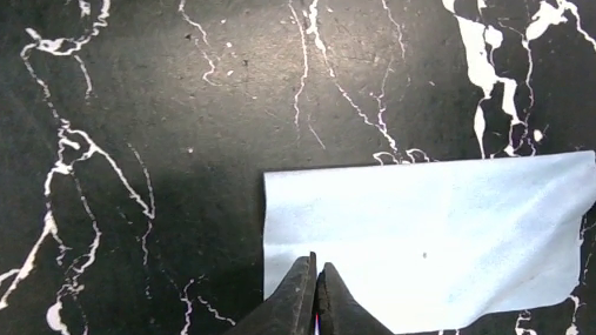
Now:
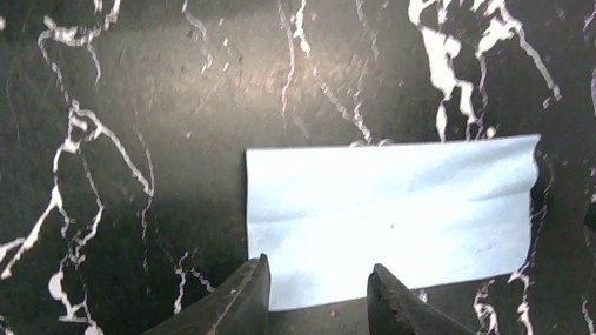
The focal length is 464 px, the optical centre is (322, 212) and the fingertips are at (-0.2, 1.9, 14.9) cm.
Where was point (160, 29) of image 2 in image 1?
[155, 33]
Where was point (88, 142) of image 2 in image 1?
[81, 163]
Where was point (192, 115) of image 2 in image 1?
[193, 128]
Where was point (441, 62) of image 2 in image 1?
[480, 56]
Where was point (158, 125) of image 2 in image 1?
[156, 141]
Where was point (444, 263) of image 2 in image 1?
[483, 296]
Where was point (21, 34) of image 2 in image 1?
[3, 47]
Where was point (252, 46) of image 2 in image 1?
[259, 47]
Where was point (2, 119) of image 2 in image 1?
out of view
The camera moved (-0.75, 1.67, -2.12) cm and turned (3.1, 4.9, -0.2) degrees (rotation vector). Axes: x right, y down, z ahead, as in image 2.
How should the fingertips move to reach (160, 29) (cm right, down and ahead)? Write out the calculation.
Same point in image 1: (155, 33)
Lens distortion: small
Corrected for the turn = (155, 33) rotated by (-3.1, -4.9, 0.2) degrees = (113, 55)
Shift in x = 113 - 160 = -47 px
Pixels from centre = 113 - 322 = -209 px
Depth = (focal length × move right - pixels from centre × move ahead) / shift = (464 × (-0.75) - (-209) × (-2.12)) / (-47) = (-348 - 443.08) / (-47) = -791.08 / (-47) = 16.8 cm
Right of the camera = (x - centre x) × depth / focal length = (160 - 322) × 16.8 / 464 = -5.9 cm
Down from the camera = (y - centre y) × depth / focal length = (29 - 212) × 16.8 / 464 = -6.6 cm
From the fingertips = (right, down, depth) - fingertips = (-5.9, -6.6, 16.8) - (-0.2, 1.9, 14.9) = (-5.7, -8.5, 1.9) cm
Is that point where the fingertips would close? no
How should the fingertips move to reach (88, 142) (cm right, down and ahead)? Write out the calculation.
Same point in image 1: (81, 163)
Lens distortion: small
Corrected for the turn = (81, 163) rotated by (-3.1, -4.9, 0.2) degrees = (30, 186)
Shift in x = 30 - 88 = -58 px
Pixels from centre = 30 - 322 = -292 px
Depth = (focal length × move right - pixels from centre × move ahead) / shift = (464 × (-0.75) - (-292) × (-2.12)) / (-58) = (-348 - 619.04) / (-58) = -967.04 / (-58) = 16.7 cm
Right of the camera = (x - centre x) × depth / focal length = (88 - 322) × 16.7 / 464 = -8.4 cm
Down from the camera = (y - centre y) × depth / focal length = (142 - 212) × 16.7 / 464 = -2.5 cm
From the fingertips = (right, down, depth) - fingertips = (-8.4, -2.5, 16.7) - (-0.2, 1.9, 14.9) = (-8.2, -4.4, 1.8) cm
Is that point where the fingertips would close? no
